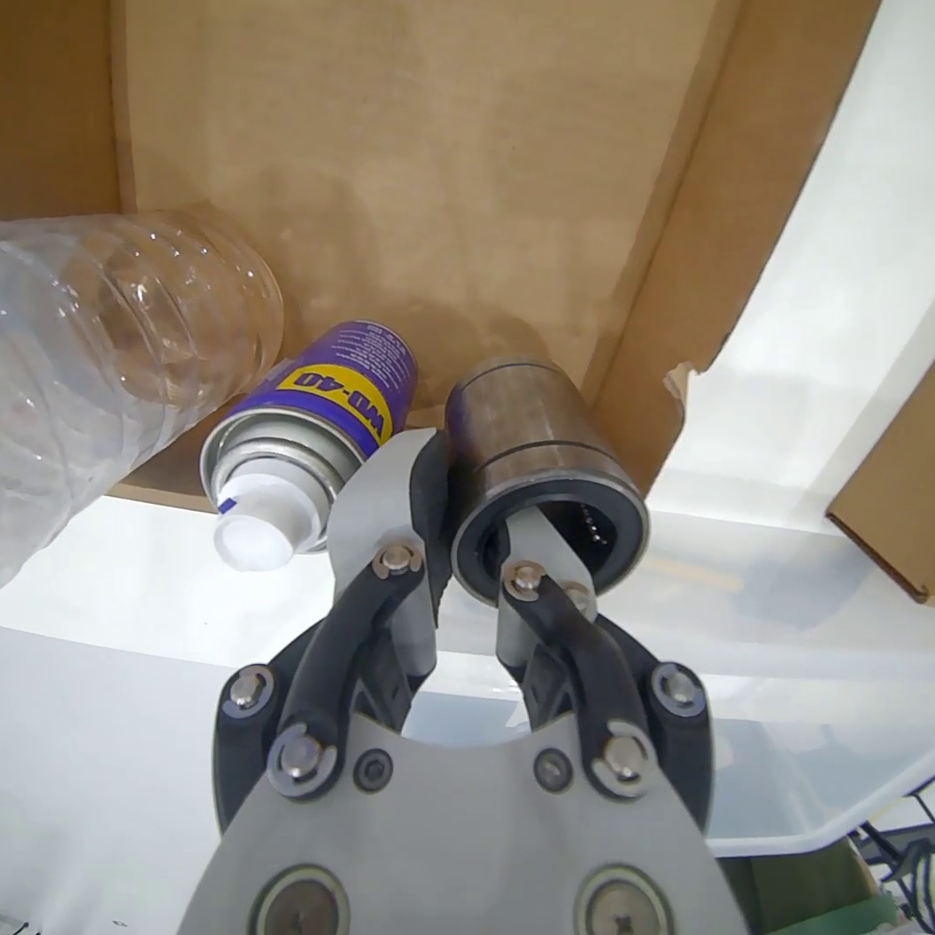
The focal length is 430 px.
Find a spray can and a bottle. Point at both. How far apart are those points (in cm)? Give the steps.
Spray can: at (282, 456), depth: about 10.0 cm
Bottle: at (88, 339), depth: about 8.1 cm
Offset in the image plane: about 3.9 cm
Depth offset = 10.0 - 8.1 = 1.9 cm
Distance = sqrt(offset in the image plane^2 + depth offset^2) = sqrt(3.9^2 + 1.9^2) = 4.3 cm
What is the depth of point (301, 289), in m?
0.167
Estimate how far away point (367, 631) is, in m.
0.080
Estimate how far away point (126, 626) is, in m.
0.280
